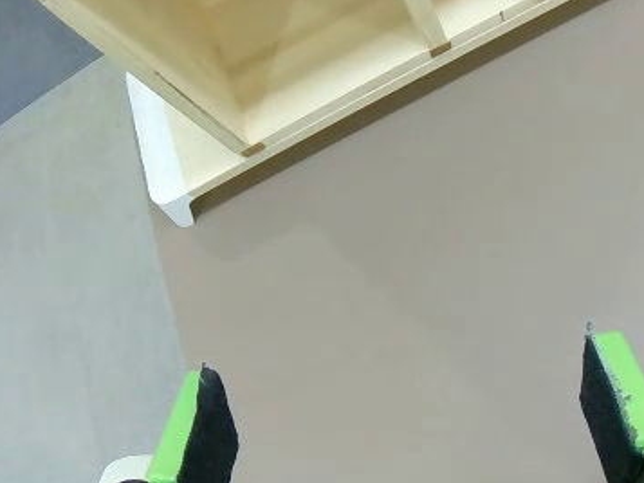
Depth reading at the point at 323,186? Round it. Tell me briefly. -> Looks like 0.62 metres.
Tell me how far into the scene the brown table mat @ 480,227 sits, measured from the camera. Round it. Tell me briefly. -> 0.56 metres.
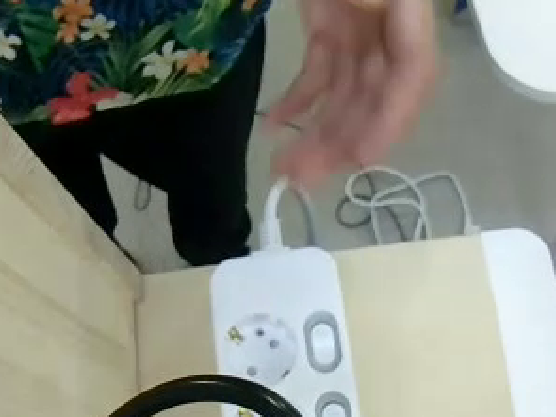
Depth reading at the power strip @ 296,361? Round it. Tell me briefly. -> Looks like 0.33 metres.
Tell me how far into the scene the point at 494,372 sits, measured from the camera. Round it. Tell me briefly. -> 0.36 metres.
